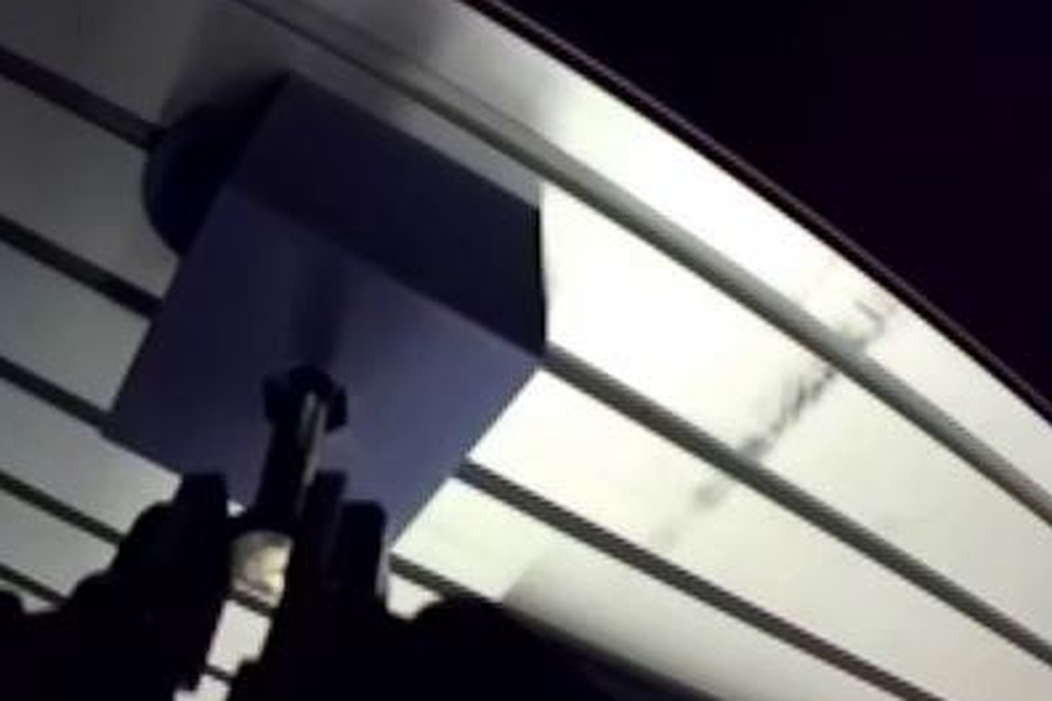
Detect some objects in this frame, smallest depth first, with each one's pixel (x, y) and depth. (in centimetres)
1. dark gray block: [314, 232]; 19.4 cm
2. black plastic part: [301, 404]; 20.2 cm
3. black plastic part: [187, 165]; 24.9 cm

